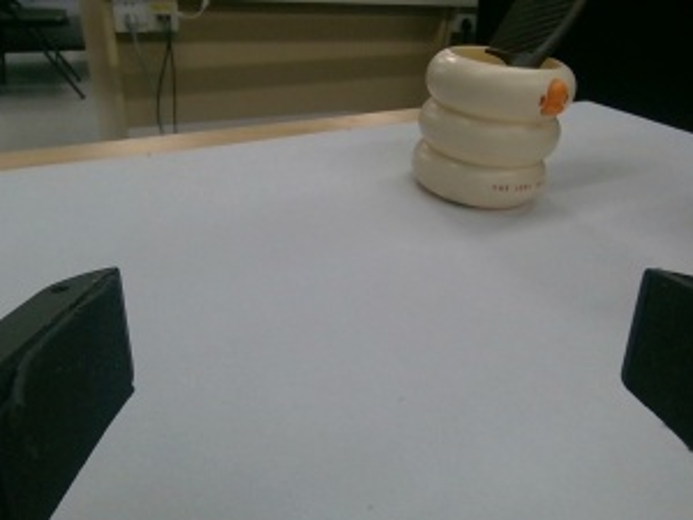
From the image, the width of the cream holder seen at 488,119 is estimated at 3.8 inches.
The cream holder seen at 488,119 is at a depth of 13.3 inches.
